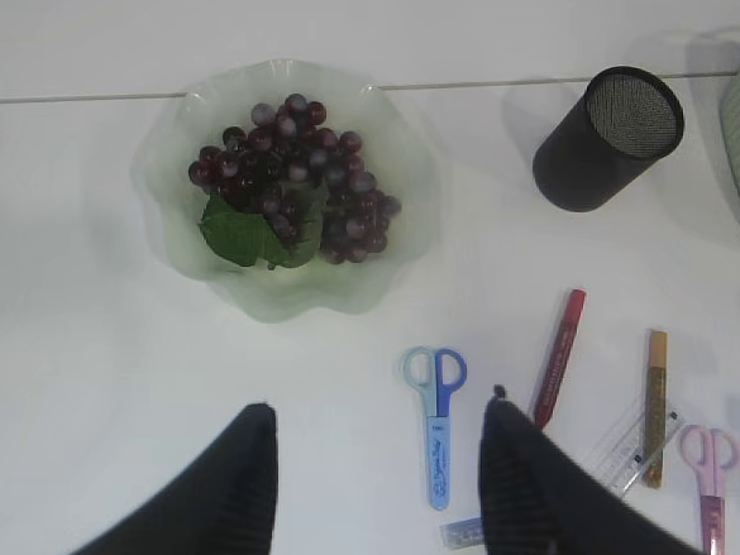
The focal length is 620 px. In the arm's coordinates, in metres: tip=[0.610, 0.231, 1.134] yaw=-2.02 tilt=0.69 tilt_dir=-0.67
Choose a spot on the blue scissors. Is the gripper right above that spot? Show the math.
Blue scissors: pixel (434, 419)
Going straight down, the gripper lands at: (286, 467)
Offset right in the image ≈ 0.113 m
Offset up in the image ≈ 0.038 m
Image right, in the arm's axes = (cos(yaw), sin(yaw)) = (cos(-2.02), sin(-2.02)) = (-0.434, -0.901)
Image up, in the arm's axes = (-sin(yaw), cos(yaw)) = (0.901, -0.434)
Move = offset right × image right + offset up × image up = 0.113 × (-0.434, -0.901) + 0.038 × (0.901, -0.434) = (-0.015, -0.118) m
Target = tip + move = (0.610, 0.231) + (-0.015, -0.118) = (0.595, 0.113) m
Distance to move = √((-0.015)² + (-0.118)²) = 0.119 m
Lined up (within 0.02 m)? 0.119 ≥ 0.02, so no
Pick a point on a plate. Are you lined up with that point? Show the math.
Plate: pixel (394, 140)
Going straight down, the gripper lands at: (286, 467)
Offset right in the image ≈ 0.074 m
Offset up in the image ≈ 0.257 m
Image right, in the arm's axes = (cos(yaw), sin(yaw)) = (cos(-2.02), sin(-2.02)) = (-0.434, -0.901)
Image up, in the arm's axes = (-sin(yaw), cos(yaw)) = (0.901, -0.434)
Move = offset right × image right + offset up × image up = 0.074 × (-0.434, -0.901) + 0.257 × (0.901, -0.434) = (0.199, -0.178) m
Target = tip + move = (0.610, 0.231) + (0.199, -0.178) = (0.809, 0.053) m
Distance to move = √(0.199² + (-0.178)²) = 0.267 m
Lined up (within 0.02 m)? 0.267 ≥ 0.02, so no
